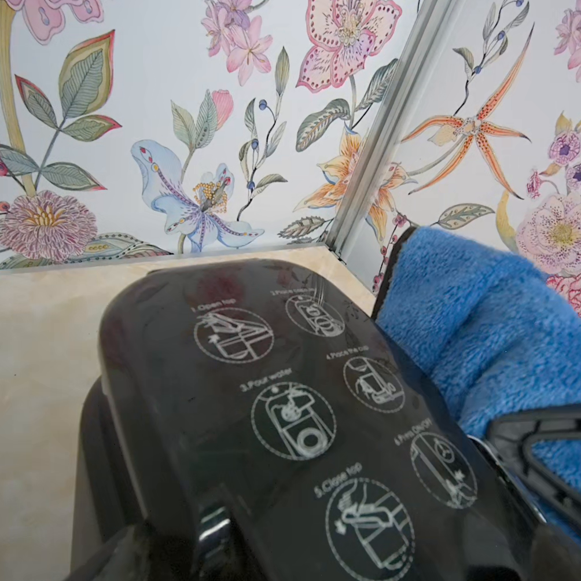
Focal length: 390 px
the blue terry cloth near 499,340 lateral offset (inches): right by 2.3
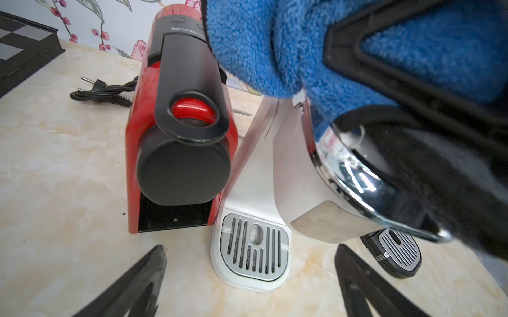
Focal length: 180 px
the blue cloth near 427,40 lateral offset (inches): right by 1.9
